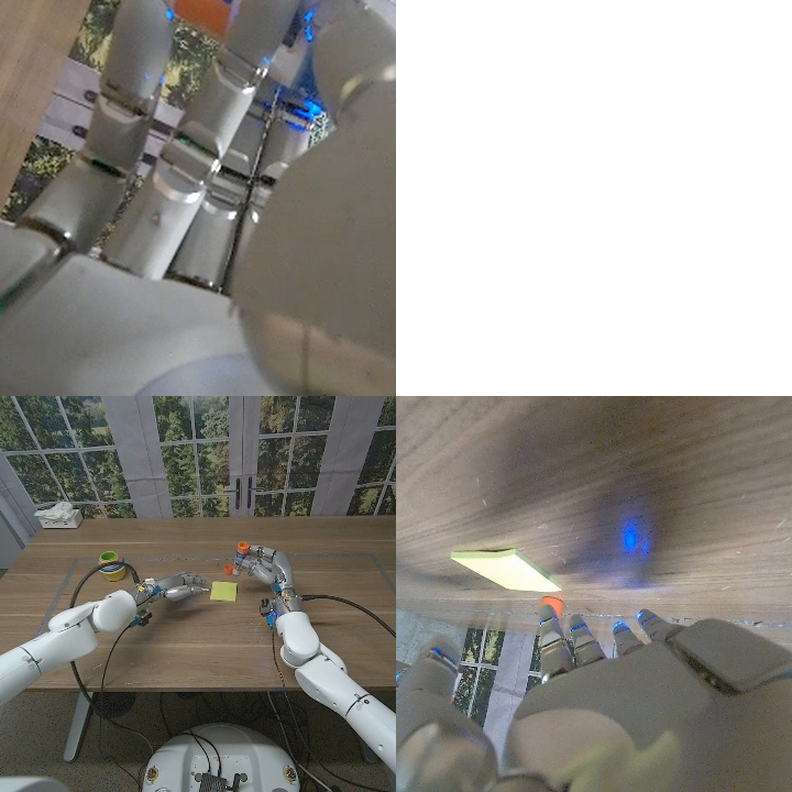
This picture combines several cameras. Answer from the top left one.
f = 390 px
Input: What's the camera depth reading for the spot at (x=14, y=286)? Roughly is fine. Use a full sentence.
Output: The camera is separated from the spot at (x=14, y=286) by 3 inches.
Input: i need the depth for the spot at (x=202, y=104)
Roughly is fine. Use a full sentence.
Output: From the look of it, the spot at (x=202, y=104) is 4 inches from the camera.
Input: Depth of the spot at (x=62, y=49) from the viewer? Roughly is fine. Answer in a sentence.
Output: The distance between the camera and the spot at (x=62, y=49) comes out to 19 inches.
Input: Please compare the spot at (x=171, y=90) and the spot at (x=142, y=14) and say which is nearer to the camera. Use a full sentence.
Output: Between the spot at (x=142, y=14) and the spot at (x=171, y=90), the nearer to the camera turns out to be the spot at (x=142, y=14).
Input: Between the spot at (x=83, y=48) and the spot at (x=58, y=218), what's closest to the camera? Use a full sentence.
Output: In the depth comparison of the spot at (x=83, y=48) and the spot at (x=58, y=218), the closer one is the spot at (x=58, y=218).
